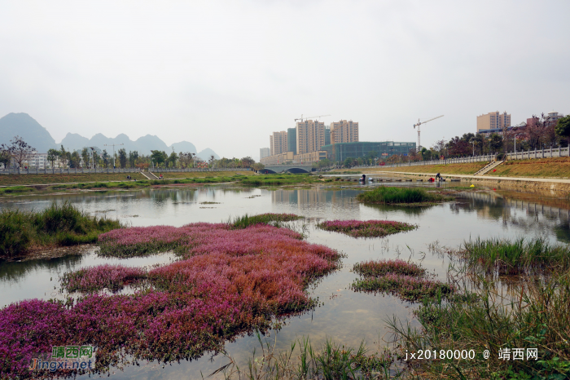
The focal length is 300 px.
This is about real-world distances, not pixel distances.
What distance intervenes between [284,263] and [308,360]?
4.54 meters

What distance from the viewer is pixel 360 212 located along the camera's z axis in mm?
24047

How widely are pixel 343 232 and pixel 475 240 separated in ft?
20.4

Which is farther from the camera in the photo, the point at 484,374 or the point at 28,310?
the point at 28,310

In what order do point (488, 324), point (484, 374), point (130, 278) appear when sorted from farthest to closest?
point (130, 278), point (488, 324), point (484, 374)

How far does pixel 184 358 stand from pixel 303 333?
236 centimetres

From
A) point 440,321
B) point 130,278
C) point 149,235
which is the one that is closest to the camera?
point 440,321

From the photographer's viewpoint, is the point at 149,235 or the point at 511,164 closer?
the point at 149,235

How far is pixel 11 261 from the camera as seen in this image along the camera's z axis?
11961 mm

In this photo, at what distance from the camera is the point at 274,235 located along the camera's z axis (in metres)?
14.4

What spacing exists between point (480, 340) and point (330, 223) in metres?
14.1

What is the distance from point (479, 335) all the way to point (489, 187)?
159 feet

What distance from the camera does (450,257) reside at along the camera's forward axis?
38.0 ft

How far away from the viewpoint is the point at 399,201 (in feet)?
94.9

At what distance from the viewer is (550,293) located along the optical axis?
4.44 m

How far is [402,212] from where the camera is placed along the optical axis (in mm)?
23766

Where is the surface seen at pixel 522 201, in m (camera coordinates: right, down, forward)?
(21.77, 1.08, 27.75)

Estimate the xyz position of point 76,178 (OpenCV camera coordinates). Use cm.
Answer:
(-5203, -294, 7538)

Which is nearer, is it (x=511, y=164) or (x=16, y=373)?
(x=16, y=373)

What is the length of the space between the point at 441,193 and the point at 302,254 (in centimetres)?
3109

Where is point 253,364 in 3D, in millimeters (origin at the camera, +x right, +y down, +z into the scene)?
(-546, 3027, 5270)

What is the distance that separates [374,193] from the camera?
30.8 metres

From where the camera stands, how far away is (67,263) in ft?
38.2
